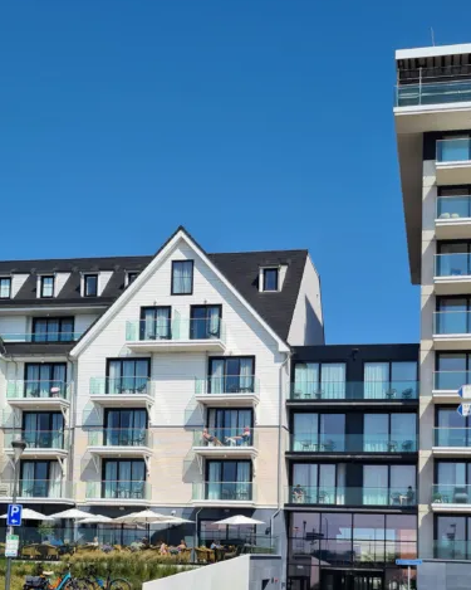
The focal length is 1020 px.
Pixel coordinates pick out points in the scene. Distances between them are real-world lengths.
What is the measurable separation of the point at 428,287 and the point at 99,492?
17250 millimetres

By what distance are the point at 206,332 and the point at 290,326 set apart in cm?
392

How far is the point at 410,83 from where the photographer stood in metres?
42.4

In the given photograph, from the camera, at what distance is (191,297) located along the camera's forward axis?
47216 mm

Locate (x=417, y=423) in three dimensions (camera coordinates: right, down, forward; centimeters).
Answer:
(792, 557, 4392)

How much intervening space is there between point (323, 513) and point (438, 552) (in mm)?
7139

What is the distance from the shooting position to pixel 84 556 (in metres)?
36.9

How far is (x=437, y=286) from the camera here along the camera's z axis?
41.8 meters

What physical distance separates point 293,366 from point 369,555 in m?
9.12

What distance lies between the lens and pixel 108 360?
47738 millimetres

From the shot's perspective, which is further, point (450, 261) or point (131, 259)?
point (131, 259)

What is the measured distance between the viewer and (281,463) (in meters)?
44.4

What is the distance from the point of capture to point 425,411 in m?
40.9

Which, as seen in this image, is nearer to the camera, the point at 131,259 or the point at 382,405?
the point at 382,405

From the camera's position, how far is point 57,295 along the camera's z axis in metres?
52.9

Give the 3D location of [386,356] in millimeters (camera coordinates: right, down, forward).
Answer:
(6749, 2754, 45396)

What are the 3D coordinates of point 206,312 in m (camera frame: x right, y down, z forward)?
(-1.32, 0.81, 46.85)

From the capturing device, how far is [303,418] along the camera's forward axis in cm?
4585

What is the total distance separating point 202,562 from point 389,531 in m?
10.1

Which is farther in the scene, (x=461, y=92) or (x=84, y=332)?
(x=84, y=332)

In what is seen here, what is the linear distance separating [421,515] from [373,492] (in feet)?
10.2
